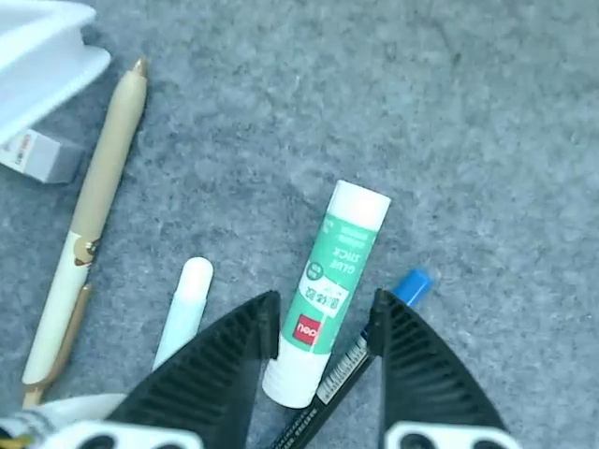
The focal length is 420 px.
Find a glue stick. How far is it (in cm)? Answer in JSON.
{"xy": [332, 271], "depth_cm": 14.3}
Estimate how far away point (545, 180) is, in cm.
15.5
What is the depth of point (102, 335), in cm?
16.9
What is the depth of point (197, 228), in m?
0.16
